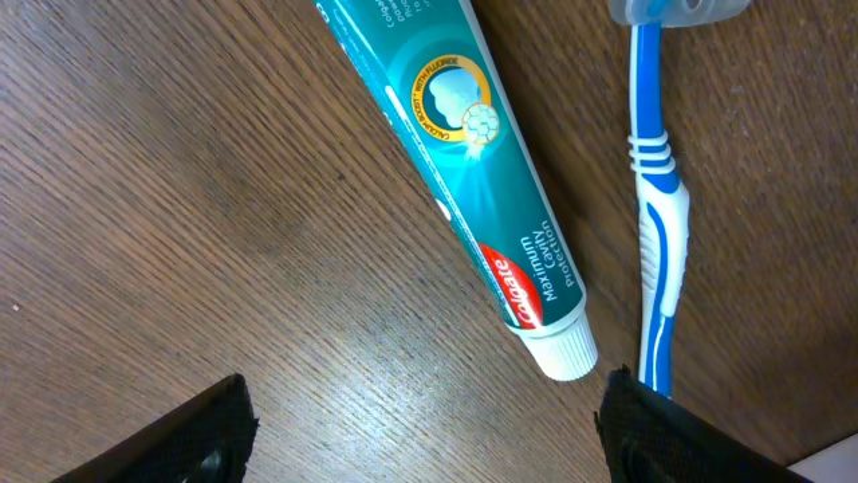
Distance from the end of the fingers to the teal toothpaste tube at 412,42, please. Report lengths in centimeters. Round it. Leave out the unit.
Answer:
7
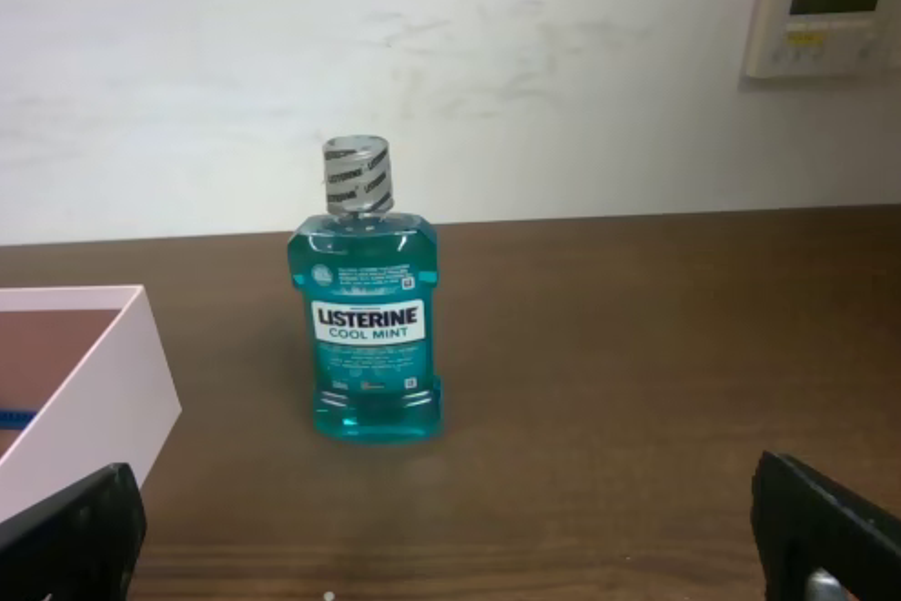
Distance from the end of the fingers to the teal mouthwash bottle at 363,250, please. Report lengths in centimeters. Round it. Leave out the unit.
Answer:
21
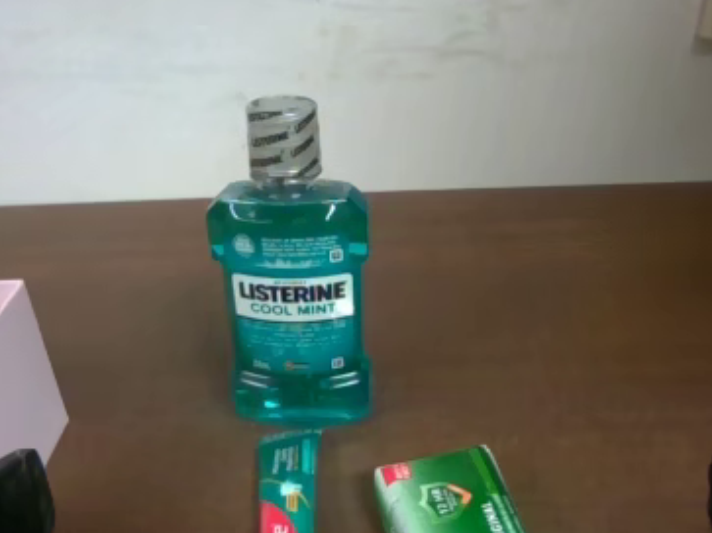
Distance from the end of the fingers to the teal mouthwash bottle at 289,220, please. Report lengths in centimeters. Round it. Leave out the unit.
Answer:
21
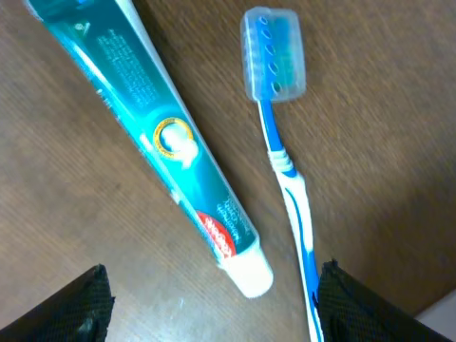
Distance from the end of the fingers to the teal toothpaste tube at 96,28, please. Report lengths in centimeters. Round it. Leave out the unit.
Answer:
10
